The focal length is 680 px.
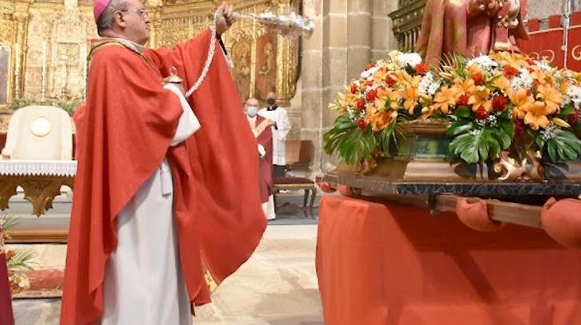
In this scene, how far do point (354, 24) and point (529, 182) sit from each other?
7.97 m

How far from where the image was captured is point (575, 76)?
11.6ft

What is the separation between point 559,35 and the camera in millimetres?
4848

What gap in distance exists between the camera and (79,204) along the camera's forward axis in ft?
9.26

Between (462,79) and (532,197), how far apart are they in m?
0.79

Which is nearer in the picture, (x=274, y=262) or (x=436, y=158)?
(x=436, y=158)

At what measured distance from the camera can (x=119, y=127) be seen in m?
2.77

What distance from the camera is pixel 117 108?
9.13 ft

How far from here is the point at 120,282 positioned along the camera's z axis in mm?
2753

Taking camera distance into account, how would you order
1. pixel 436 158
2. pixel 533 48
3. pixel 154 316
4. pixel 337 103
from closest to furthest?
pixel 154 316, pixel 436 158, pixel 337 103, pixel 533 48

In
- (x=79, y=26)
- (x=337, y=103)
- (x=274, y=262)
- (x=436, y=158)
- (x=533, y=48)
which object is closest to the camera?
(x=436, y=158)

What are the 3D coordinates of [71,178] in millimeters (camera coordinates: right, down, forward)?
(-1641, 115, 5148)

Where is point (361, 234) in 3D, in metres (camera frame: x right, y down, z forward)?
(0.35, 0.36, 3.33)

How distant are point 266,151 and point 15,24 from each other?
8.56 m

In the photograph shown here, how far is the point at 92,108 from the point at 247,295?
2597mm

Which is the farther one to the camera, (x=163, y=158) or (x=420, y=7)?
(x=420, y=7)

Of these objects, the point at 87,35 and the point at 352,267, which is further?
the point at 87,35

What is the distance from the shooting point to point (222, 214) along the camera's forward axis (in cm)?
305

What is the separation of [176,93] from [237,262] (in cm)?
80

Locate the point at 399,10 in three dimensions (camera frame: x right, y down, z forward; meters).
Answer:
(1.67, -2.31, 10.18)

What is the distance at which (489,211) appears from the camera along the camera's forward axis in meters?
2.62

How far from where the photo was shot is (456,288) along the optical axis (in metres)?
3.42

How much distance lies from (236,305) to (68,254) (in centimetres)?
207
